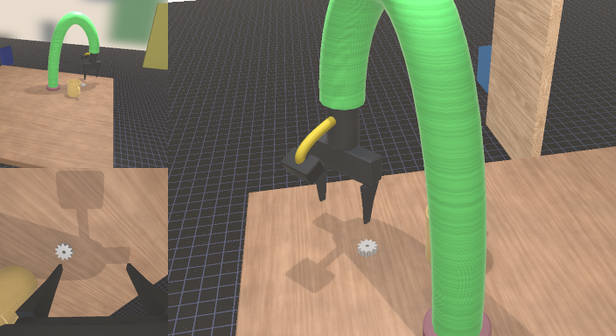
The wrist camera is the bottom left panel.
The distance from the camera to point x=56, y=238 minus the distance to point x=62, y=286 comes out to -1.6 in.
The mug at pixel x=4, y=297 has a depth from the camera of 5.6 in.
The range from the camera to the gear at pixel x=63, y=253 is 6.9 in.
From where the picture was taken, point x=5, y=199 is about 6.1 in away.
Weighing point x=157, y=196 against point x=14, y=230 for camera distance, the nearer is point x=157, y=196.
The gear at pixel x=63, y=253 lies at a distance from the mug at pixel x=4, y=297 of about 4.2 in.
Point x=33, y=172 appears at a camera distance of 5.6 in.
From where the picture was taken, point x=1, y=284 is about 6.0 in away.
